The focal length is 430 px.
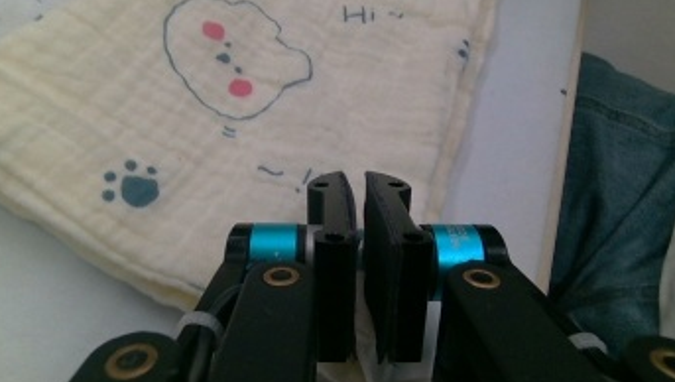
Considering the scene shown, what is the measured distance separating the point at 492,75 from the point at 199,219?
13.0cm

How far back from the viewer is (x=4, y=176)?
10.8 centimetres

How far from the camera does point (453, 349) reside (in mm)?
68

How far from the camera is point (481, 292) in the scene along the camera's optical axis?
67mm

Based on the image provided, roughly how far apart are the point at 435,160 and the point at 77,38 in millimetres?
128

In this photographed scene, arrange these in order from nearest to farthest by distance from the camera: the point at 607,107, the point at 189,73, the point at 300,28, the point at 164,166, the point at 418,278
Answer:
the point at 418,278, the point at 164,166, the point at 189,73, the point at 300,28, the point at 607,107

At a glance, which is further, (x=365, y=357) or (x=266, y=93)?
(x=266, y=93)

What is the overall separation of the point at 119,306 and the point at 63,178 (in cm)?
4.0

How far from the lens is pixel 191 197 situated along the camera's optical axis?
12.6 centimetres

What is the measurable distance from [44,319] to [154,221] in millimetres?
36

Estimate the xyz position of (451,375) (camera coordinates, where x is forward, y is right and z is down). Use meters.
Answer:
(0.070, 0.018, 0.030)

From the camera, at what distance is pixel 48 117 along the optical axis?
0.397 feet

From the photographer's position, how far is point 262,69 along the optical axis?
160 mm

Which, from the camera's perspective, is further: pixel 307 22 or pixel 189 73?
pixel 307 22

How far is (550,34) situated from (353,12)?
0.303ft

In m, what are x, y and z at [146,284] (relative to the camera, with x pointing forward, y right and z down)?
(0.109, -0.050, 0.024)

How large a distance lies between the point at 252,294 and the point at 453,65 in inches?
5.70

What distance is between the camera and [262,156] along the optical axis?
138mm

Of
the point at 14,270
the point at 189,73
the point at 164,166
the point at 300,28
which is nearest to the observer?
the point at 14,270

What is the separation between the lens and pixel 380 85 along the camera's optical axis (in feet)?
0.542

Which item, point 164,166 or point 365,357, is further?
point 164,166

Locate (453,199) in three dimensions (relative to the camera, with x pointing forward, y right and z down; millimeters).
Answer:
(141, 37, 3)

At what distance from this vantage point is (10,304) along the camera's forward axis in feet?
0.334
